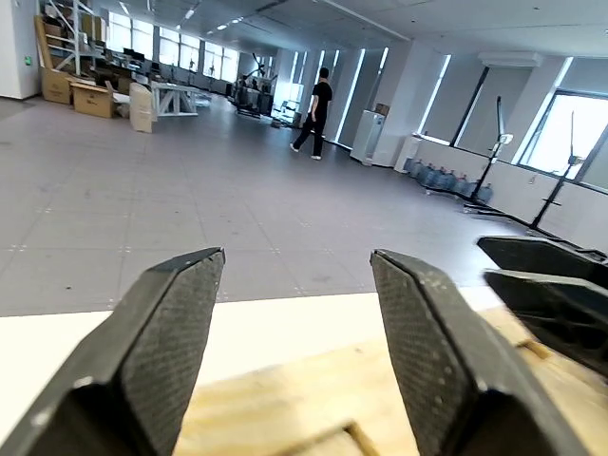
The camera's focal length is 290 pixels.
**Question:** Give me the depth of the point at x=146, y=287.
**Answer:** approx. 6.5 cm

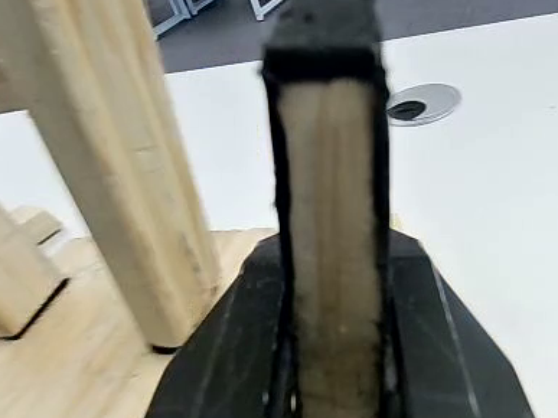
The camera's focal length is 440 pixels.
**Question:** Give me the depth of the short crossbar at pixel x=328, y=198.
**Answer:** approx. 5.8 cm

